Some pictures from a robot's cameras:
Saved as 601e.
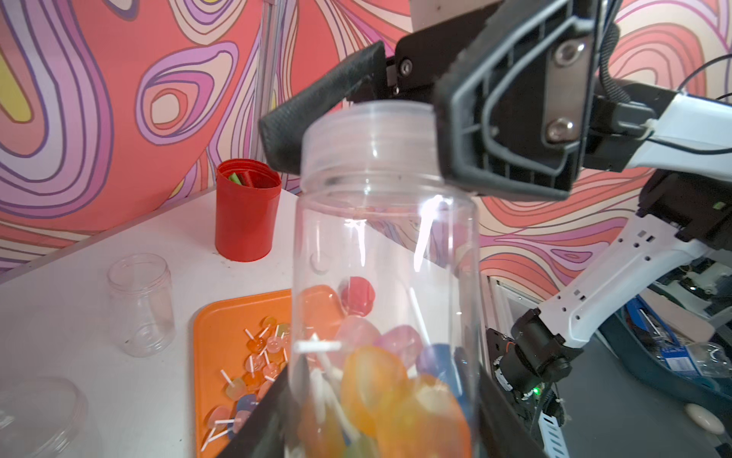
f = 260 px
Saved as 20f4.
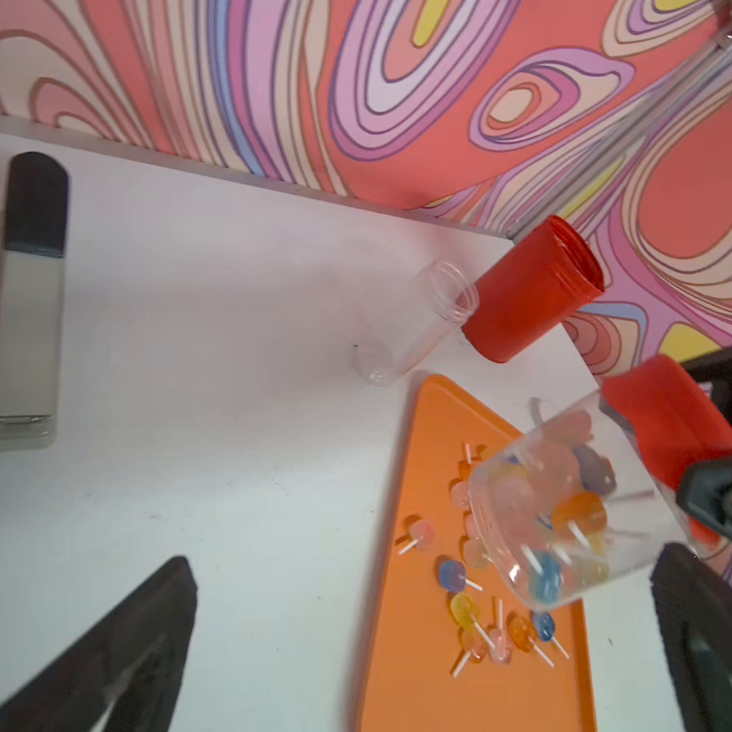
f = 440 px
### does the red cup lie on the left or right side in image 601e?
Left

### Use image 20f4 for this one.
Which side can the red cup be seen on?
Right

